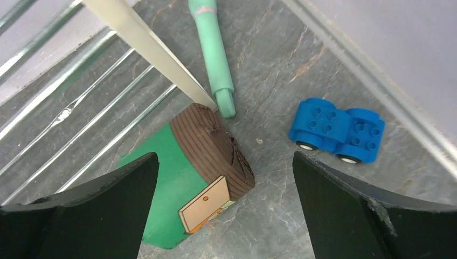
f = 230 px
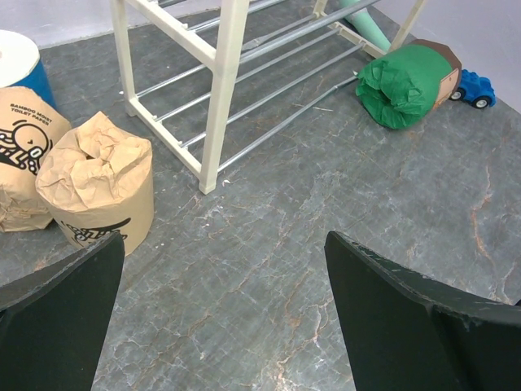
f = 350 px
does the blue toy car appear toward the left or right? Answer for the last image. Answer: right
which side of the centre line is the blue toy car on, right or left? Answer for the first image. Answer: right
